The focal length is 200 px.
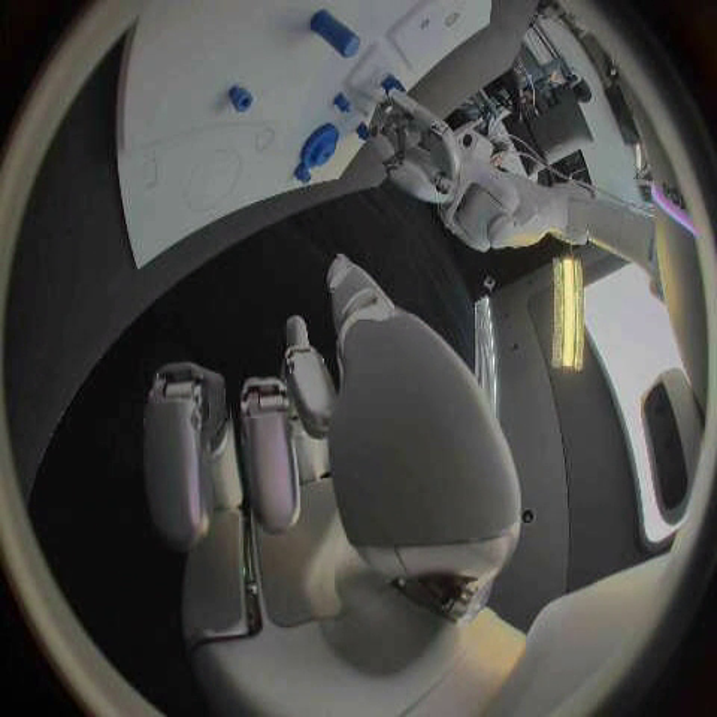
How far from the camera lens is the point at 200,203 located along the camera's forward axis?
0.487 ft

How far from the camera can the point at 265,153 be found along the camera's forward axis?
0.547 feet

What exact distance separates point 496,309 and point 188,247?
3.261m

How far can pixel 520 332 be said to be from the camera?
1980 mm

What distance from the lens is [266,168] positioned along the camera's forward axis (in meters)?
0.191

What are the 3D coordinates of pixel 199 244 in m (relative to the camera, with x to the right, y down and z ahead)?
(-0.210, -0.125, 0.211)

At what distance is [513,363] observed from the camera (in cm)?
189.2

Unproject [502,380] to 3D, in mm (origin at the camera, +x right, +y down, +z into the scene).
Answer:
(1702, 204, 1915)

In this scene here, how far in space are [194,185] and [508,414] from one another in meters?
2.409

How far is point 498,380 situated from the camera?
1.965 meters

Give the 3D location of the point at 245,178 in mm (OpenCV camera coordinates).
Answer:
(-123, -165, 177)

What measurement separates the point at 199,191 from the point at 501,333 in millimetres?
2960

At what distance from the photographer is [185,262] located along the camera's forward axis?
208 mm

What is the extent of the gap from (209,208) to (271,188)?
0.330ft

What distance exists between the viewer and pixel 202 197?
0.144 metres

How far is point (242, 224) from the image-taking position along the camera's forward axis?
0.266 meters

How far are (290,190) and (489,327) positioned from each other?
114.14 inches

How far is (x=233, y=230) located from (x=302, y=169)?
5.10 inches
